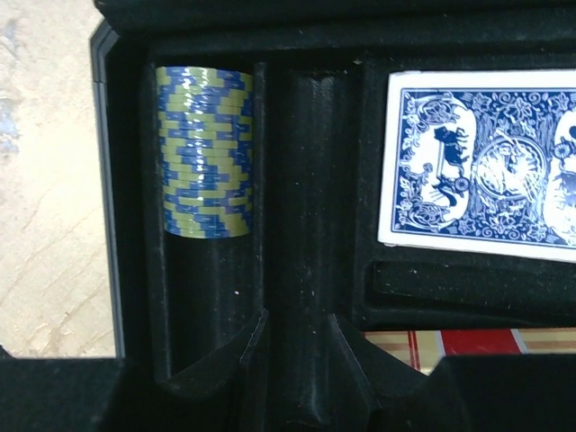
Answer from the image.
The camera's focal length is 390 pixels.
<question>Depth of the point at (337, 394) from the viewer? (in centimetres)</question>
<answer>roughly 10.6 centimetres</answer>
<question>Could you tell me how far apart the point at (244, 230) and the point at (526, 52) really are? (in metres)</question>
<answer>roughly 0.122 metres</answer>
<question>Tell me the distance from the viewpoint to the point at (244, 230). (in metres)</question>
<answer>roughly 0.168 metres</answer>
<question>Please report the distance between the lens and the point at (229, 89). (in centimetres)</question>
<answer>roughly 15.2 centimetres</answer>
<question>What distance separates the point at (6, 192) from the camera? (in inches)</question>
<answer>roughly 10.1 inches</answer>
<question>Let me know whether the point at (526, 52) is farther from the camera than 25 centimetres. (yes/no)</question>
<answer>no</answer>
